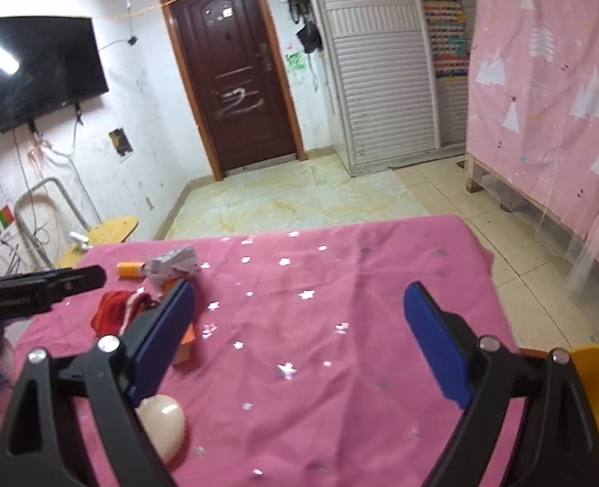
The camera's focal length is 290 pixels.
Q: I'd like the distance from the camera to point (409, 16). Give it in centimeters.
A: Close to 137.8 centimeters.
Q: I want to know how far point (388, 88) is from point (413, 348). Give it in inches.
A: Roughly 77.5 inches in a straight line.
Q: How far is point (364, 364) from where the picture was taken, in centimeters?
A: The depth is 18.7 centimeters.
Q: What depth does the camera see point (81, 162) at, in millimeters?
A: 1158 millimeters from the camera.
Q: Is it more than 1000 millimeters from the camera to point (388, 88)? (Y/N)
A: Y
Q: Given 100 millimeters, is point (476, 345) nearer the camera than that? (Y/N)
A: Y
